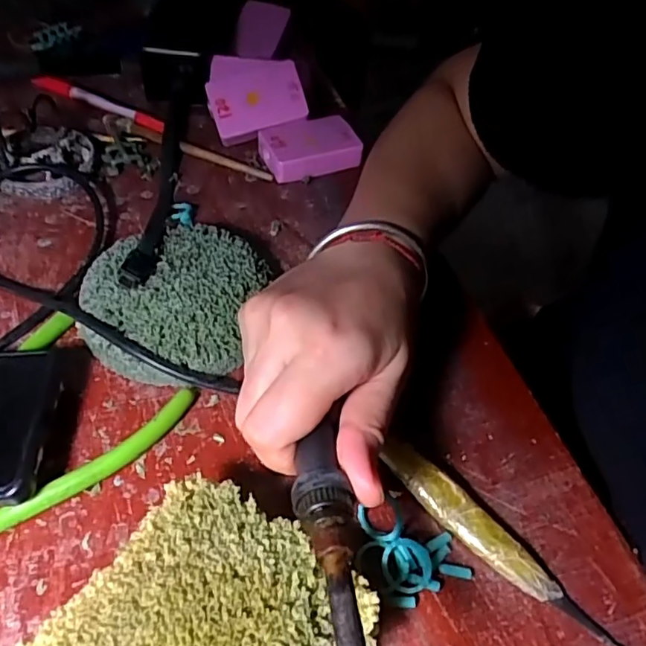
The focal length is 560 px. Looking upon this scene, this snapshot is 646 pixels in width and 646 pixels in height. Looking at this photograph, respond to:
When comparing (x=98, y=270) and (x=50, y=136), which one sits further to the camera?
(x=50, y=136)

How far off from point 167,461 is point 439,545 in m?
0.13

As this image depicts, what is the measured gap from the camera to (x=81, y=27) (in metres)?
0.51

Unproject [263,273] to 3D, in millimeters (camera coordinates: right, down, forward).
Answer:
(-35, -29, 323)

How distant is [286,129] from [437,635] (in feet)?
1.10

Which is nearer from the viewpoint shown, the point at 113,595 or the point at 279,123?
the point at 113,595

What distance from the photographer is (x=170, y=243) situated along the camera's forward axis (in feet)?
1.07

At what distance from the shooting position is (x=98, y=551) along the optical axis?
0.24 m

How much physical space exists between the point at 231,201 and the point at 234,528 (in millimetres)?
243

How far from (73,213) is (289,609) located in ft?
0.95

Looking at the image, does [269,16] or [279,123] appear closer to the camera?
[279,123]

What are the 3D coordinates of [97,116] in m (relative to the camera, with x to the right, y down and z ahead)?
(-0.176, -0.161, 0.435)

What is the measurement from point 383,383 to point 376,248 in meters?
0.07

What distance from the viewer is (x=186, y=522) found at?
21.4 cm

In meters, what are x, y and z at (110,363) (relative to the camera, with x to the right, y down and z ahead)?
(-0.111, 0.021, 0.291)

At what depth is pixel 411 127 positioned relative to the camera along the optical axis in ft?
1.21

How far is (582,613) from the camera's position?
0.775 feet

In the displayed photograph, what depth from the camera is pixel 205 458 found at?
0.27m

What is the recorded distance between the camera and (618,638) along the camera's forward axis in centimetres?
23.3

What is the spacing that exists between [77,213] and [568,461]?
0.33m

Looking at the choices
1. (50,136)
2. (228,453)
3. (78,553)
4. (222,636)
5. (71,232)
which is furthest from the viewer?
(50,136)

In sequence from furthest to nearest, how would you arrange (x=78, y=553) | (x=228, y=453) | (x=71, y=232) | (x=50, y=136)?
(x=50, y=136), (x=71, y=232), (x=228, y=453), (x=78, y=553)

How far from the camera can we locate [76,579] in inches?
9.20
